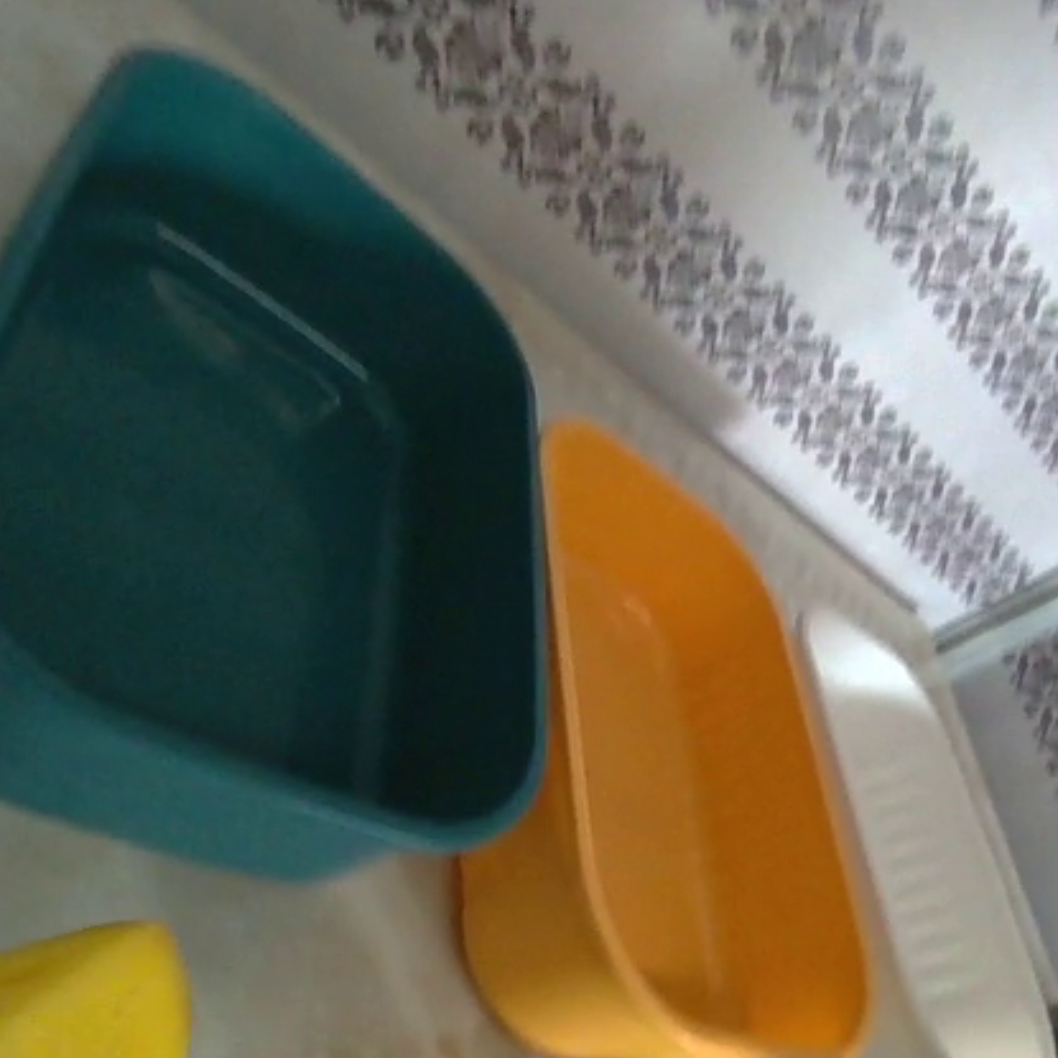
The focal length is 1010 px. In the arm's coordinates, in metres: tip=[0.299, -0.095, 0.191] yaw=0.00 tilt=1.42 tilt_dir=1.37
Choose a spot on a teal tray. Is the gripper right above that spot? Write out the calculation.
Teal tray: at (121, 760)
Spot straight below the gripper: left of the picture
Gap right in the picture ≈ -0.020 m (measured in the arm's xy plane; from this camera angle, the point appears right of the landing spot)
Gap up in the picture ≈ 0.082 m
Picture right, in the arm's axes = (cos(yaw), sin(yaw)) = (cos(0.00), sin(0.00)) = (1.000, 0.000)
Picture up, in the arm's axes = (-sin(yaw), cos(yaw)) = (0.000, 1.000)
Move = gap right * picture right + gap up * picture up = -0.020 * (1.000, 0.000) + 0.082 * (0.000, 1.000) = (-0.020, 0.082) m
Goal = tip + move = (0.299, -0.095) + (-0.020, 0.082) = (0.279, -0.013) m
Length of the move = sqrt((-0.020)^2 + 0.082^2) = 0.084 m
Lined up (within 0.02 m)? 0.084 >= 0.02, so no
